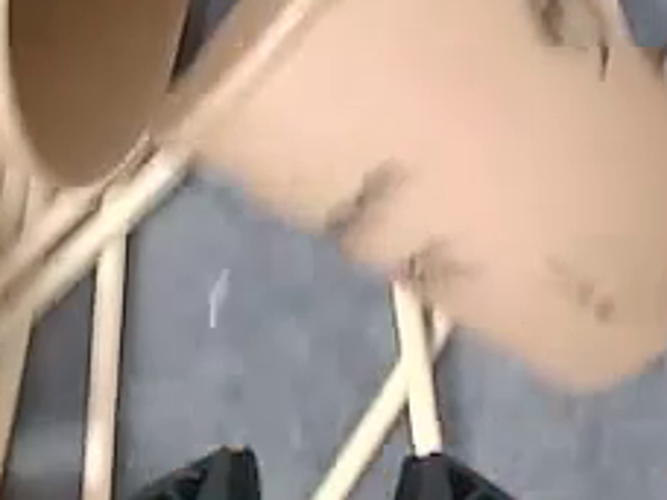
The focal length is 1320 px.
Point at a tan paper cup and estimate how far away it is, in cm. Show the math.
Position in the image: (411, 89)
Edge pixels: (380, 266), (590, 11)
Apparent size = sqrt((590 - 380)^2 + (266 - 11)^2) = 330 px
Actual size: about 5.3 cm
Distance from the camera = focal length * actual size / apparent size = 1320 * 5.3 / 330 = 21.2 cm
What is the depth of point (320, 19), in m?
0.19
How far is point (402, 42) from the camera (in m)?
0.20
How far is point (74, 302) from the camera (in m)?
0.27
